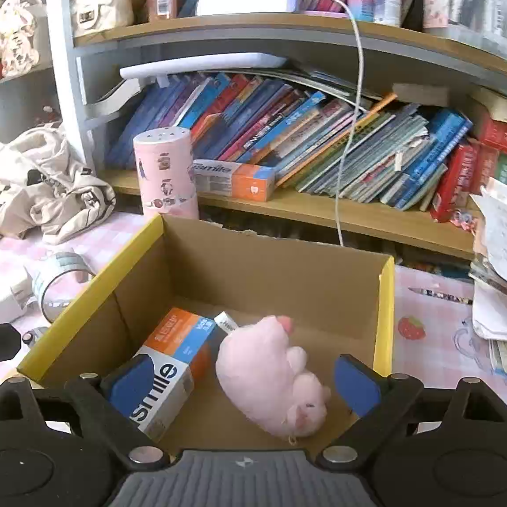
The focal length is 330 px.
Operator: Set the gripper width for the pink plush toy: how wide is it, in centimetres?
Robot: I'd estimate 7.0 centimetres.
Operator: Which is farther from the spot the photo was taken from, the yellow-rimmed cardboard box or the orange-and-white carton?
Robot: Farther: the orange-and-white carton
